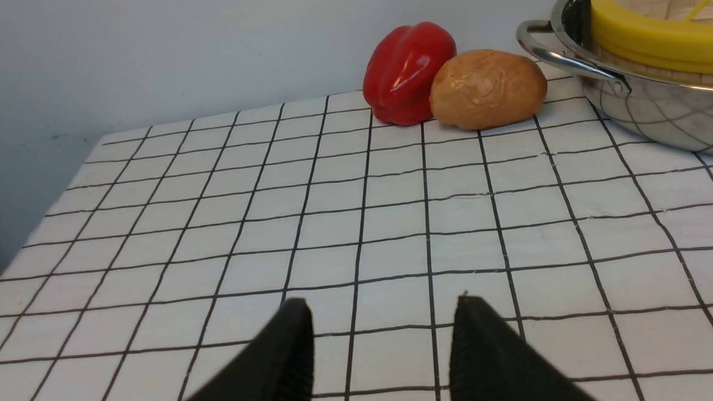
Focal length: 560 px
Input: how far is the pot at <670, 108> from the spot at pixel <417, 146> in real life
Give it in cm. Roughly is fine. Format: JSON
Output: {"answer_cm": 19}
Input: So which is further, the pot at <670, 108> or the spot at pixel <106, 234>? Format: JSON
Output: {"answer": "spot at pixel <106, 234>"}
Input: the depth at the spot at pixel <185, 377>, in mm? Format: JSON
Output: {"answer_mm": 312}
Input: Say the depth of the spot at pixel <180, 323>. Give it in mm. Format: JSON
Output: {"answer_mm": 347}
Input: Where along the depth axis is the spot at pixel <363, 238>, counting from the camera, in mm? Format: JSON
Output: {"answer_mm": 380}
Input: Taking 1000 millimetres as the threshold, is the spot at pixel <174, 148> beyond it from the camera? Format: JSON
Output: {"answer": false}
